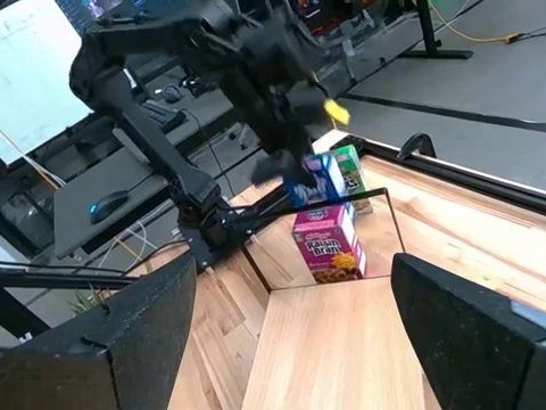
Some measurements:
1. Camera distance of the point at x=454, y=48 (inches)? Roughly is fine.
Close to 139in.
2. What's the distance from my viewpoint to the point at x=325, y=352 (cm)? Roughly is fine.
Somewhere near 43cm.
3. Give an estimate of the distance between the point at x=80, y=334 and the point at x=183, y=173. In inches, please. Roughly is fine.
Just about 24in.
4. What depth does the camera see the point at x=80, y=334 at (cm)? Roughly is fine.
Close to 6cm.
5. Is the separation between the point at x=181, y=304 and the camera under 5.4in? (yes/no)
Yes.
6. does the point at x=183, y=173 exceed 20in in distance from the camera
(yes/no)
Yes.
